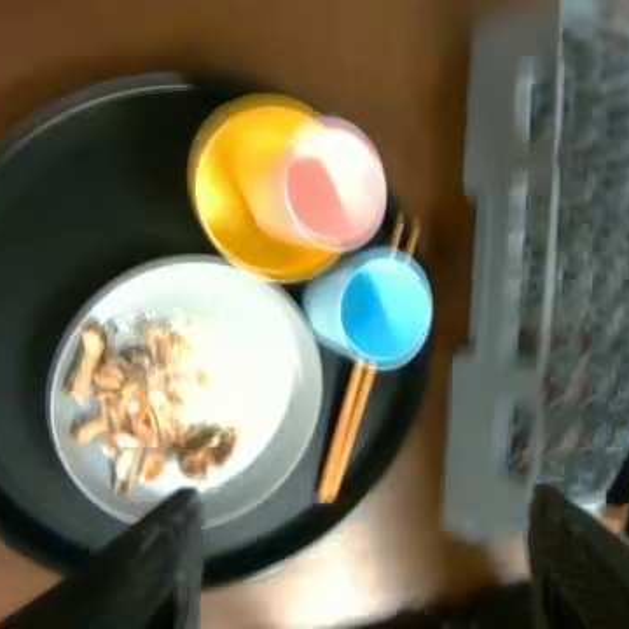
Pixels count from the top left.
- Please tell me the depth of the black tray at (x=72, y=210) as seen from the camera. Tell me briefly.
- The scene depth at the black tray is 36.1 cm.
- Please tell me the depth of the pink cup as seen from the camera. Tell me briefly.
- The scene depth at the pink cup is 35.9 cm.
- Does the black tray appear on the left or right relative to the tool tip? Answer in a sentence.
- The side of the gripper that the black tray is on is the left.
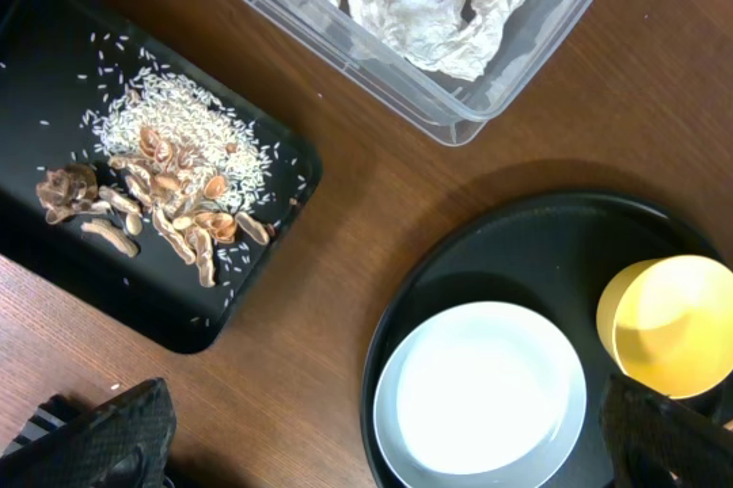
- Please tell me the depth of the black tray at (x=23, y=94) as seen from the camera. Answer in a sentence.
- The scene depth at the black tray at (x=23, y=94) is 32.8 cm.
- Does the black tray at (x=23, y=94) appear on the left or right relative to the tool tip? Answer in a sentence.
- The side of the gripper that the black tray at (x=23, y=94) is on is the left.
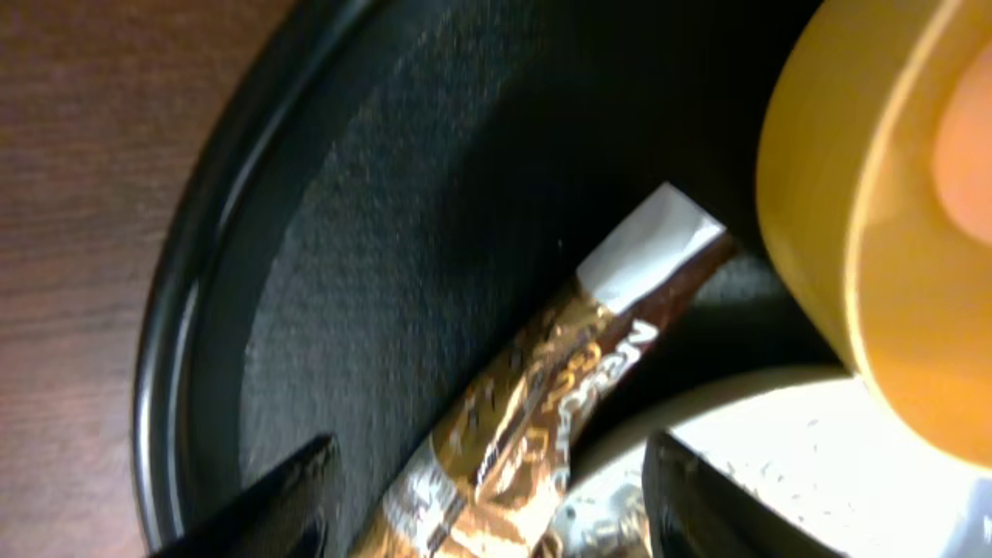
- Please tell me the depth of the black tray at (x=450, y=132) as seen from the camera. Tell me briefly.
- The scene depth at the black tray is 10.9 cm.
